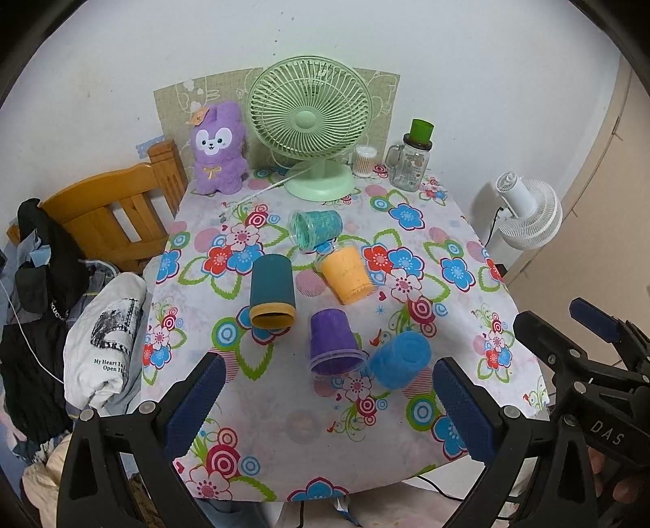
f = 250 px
Input: distance from camera to the white floor fan at <528, 215>?
(A) 0.629 meters
(B) 0.301 meters
Output: A
Input: distance from camera to the cotton-swab jar at <365, 160>?
(A) 1.020 meters
(B) 1.813 meters
(C) 0.574 meters
(D) 0.323 meters
Output: C
Input: distance from camera to the green lid at <421, 131>?
(A) 0.251 meters
(B) 0.464 meters
(C) 1.590 meters
(D) 0.859 meters
Output: B
Input: distance from camera to the purple plush toy at <219, 150>?
(A) 0.465 meters
(B) 0.249 meters
Output: A
